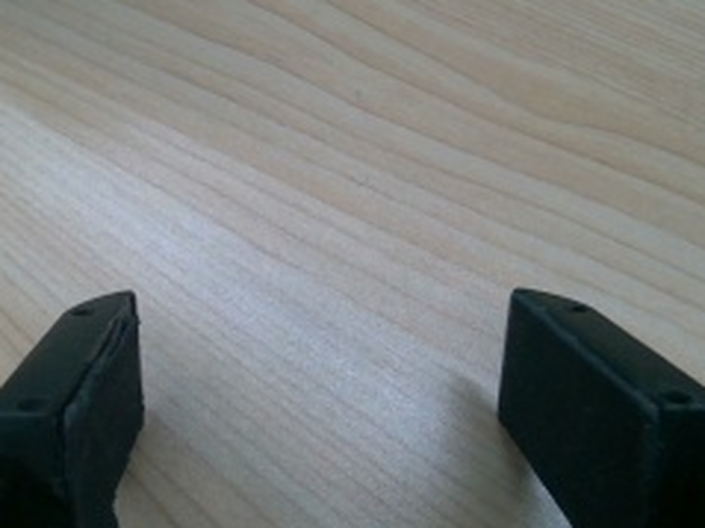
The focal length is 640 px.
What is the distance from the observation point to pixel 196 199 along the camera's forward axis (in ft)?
0.424

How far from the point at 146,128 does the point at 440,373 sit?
8.2 centimetres

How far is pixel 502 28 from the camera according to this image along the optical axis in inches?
6.68

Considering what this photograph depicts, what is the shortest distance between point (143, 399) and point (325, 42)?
3.90 inches

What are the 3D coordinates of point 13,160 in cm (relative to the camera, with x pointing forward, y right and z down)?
(12.9, -7.2, -2.2)

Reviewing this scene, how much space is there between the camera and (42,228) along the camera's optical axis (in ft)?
0.396

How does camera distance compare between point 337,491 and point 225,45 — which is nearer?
point 337,491

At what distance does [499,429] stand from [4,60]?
0.447ft

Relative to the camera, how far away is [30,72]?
143 mm

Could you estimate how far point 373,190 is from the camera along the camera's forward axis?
13.6 cm

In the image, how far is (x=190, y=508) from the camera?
0.097 m

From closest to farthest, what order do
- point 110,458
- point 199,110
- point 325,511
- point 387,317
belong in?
1. point 110,458
2. point 325,511
3. point 387,317
4. point 199,110

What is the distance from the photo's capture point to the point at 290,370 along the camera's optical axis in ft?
0.367

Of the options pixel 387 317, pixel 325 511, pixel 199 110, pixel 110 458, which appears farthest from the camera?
pixel 199 110

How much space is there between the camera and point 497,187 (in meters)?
0.141

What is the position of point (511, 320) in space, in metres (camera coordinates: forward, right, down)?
(0.092, 0.022, 0.008)

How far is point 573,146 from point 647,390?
0.091 metres

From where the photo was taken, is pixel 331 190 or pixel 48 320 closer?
pixel 48 320

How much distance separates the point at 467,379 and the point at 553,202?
4.6 cm

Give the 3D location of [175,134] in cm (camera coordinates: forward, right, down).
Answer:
(13.8, -3.9, -2.8)

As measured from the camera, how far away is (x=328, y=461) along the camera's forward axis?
104 millimetres

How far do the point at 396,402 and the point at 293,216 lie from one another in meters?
0.043
